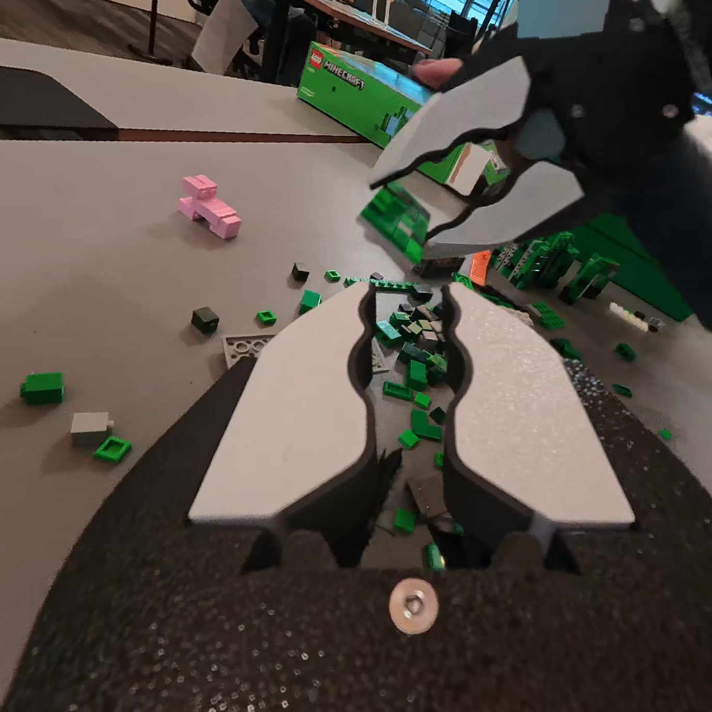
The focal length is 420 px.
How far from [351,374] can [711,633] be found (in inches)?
2.70

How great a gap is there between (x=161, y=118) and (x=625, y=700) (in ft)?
1.515

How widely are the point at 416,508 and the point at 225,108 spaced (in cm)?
46.9

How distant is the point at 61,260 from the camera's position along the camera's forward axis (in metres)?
0.220

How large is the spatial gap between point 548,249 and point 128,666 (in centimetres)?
40.1

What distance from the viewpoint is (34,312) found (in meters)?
0.194

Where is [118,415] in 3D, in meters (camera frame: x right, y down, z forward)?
(-0.087, 0.021, 0.175)

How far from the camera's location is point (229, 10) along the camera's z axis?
2199 millimetres

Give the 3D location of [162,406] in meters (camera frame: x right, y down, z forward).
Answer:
(-0.075, 0.018, 0.183)

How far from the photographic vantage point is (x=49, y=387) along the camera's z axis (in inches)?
6.48

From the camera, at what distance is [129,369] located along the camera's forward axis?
0.190 meters

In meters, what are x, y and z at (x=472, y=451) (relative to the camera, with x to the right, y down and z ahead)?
(0.021, 0.016, 0.073)

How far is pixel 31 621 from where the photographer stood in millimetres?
128

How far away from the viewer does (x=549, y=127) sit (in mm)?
190

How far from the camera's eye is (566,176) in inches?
7.24

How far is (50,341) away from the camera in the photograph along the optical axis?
188 mm
